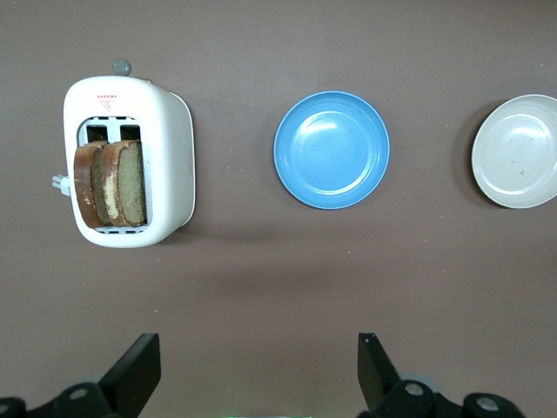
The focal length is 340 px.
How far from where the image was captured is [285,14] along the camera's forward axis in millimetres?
553

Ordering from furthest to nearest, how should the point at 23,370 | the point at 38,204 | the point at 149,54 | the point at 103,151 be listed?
the point at 23,370 → the point at 38,204 → the point at 149,54 → the point at 103,151

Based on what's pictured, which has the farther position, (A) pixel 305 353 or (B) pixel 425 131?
(A) pixel 305 353

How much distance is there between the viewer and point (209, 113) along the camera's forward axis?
57.7 centimetres

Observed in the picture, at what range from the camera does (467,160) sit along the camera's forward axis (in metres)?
0.611

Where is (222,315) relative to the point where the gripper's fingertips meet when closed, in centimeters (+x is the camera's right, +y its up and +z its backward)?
(-10.3, -13.4, -48.0)

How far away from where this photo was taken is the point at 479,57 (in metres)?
0.579

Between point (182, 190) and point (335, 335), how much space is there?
1.340 ft

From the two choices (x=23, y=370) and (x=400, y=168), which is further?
(x=23, y=370)

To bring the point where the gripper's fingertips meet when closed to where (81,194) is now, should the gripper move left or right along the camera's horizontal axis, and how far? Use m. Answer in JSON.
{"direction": "left", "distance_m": 0.218}

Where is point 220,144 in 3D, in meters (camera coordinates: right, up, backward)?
(-0.106, 0.118, -0.587)

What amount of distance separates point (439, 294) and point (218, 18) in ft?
2.104

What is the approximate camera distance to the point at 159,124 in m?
0.427

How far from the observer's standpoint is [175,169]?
46.4 centimetres

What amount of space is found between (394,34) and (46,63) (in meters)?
0.582

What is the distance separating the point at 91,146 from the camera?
39.5 cm

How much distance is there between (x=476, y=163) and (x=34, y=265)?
818mm

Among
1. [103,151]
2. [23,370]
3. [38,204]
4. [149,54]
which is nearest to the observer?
[103,151]

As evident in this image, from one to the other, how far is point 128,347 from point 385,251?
20.81 inches

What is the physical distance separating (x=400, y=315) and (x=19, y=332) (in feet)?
2.401

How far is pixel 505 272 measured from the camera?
0.654m

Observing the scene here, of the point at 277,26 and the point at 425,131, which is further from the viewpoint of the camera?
the point at 425,131

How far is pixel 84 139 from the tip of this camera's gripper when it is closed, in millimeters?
388

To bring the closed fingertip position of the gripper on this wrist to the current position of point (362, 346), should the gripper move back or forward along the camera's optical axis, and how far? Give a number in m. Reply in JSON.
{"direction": "back", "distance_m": 0.020}

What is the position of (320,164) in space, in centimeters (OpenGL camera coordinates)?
(6.9, 8.5, -59.2)

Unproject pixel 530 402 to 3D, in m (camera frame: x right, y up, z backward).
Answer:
(0.528, -0.402, -0.711)

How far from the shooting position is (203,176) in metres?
0.595
